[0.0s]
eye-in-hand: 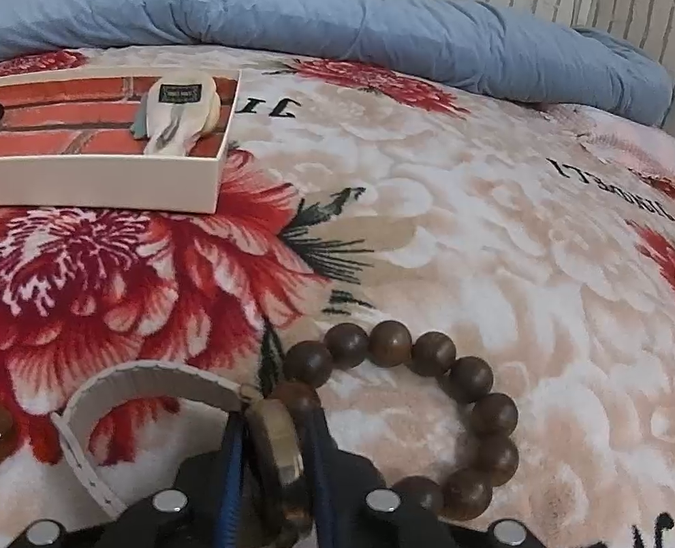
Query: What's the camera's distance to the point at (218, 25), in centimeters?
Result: 62.5 cm
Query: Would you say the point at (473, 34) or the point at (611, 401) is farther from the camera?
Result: the point at (473, 34)
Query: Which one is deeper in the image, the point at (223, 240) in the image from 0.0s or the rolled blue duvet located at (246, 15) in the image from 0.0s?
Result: the rolled blue duvet located at (246, 15) in the image from 0.0s
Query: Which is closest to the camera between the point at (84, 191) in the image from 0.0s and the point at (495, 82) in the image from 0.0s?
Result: the point at (84, 191) in the image from 0.0s
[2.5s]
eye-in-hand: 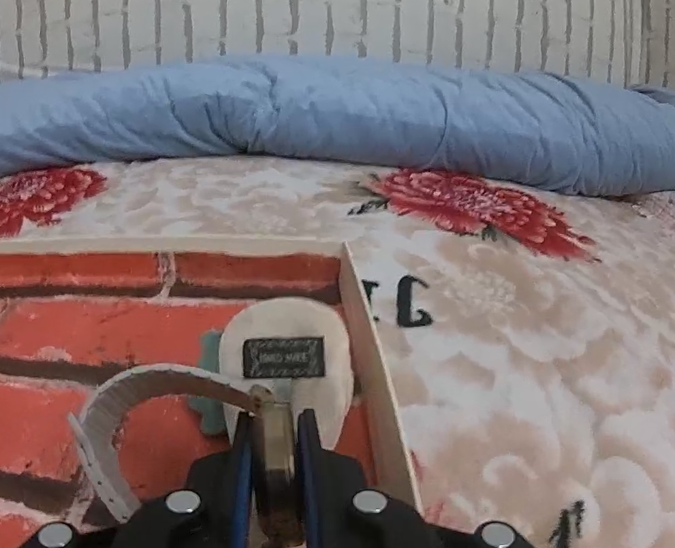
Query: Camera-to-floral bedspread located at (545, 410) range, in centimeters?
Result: 20.3 cm
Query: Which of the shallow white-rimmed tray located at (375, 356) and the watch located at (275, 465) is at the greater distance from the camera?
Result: the shallow white-rimmed tray
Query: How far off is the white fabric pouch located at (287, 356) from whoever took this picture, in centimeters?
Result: 16.4 cm
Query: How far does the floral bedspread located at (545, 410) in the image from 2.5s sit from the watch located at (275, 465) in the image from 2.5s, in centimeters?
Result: 17.4 cm
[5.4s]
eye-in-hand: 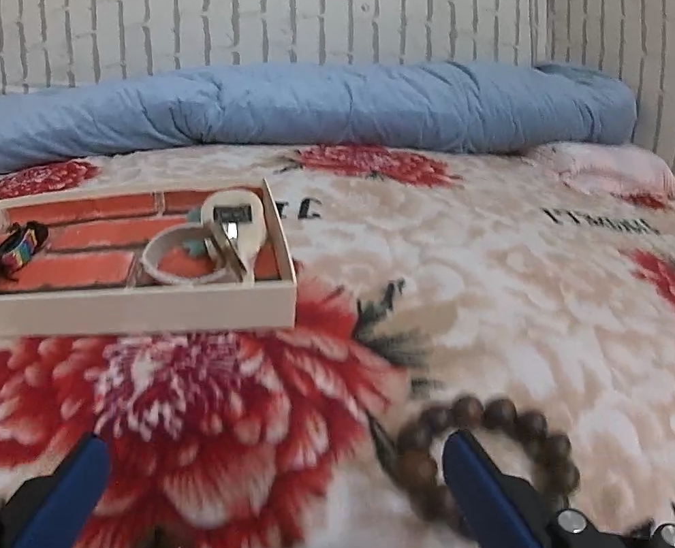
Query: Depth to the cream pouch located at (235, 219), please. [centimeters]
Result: 34.4 cm
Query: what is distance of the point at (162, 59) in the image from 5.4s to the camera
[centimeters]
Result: 101.0 cm
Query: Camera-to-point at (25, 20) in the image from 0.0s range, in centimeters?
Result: 52.8 cm
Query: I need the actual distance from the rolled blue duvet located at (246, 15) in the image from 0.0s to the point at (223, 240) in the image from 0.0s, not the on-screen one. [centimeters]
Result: 60.3 cm
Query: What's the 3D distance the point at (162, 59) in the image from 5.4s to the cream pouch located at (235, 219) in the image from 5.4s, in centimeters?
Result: 96.4 cm
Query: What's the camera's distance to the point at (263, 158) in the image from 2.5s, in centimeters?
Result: 57.6 cm
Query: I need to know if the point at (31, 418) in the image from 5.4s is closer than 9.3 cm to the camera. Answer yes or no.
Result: no
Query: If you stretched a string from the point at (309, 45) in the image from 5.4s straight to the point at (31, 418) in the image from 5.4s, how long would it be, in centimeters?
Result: 117.9 cm
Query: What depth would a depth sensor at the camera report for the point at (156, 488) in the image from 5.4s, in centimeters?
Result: 15.8 cm
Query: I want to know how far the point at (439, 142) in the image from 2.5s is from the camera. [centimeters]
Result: 57.3 cm
